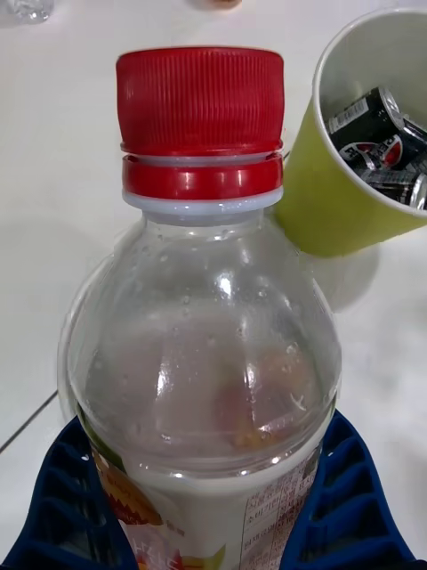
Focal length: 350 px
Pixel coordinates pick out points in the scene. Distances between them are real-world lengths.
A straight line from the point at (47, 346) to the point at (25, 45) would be 43.4 cm long.
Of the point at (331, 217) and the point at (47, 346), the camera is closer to the point at (331, 217).
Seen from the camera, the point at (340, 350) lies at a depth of 49.4 cm.
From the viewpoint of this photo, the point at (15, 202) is 46.2 cm away.
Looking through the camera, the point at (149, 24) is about 53.0 cm away.
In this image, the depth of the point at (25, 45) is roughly 50.2 cm.
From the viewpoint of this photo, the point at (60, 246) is 46.1 cm away.
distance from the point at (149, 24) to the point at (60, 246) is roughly 36.9 cm
